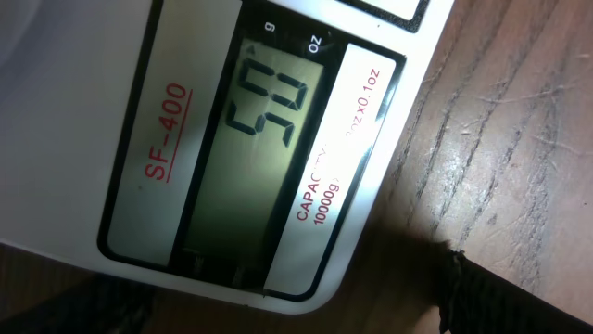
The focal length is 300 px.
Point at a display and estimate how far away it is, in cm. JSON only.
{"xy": [274, 80], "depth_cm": 7.0}
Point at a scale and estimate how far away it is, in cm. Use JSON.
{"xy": [205, 115], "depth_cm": 7.0}
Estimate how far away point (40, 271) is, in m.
0.09
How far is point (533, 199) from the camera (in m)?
0.09
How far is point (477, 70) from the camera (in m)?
0.09
